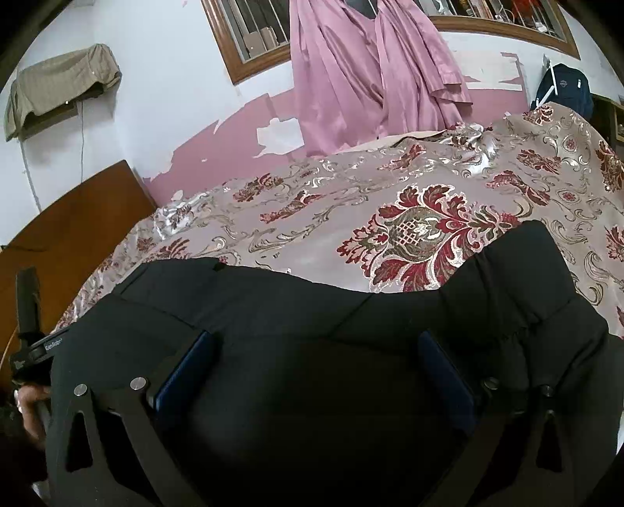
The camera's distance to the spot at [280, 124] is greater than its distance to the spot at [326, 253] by 64.1 centimetres.
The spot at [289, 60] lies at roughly 69.4 centimetres from the camera.
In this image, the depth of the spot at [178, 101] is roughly 85.2 centimetres.
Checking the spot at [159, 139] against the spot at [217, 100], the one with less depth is the spot at [217, 100].
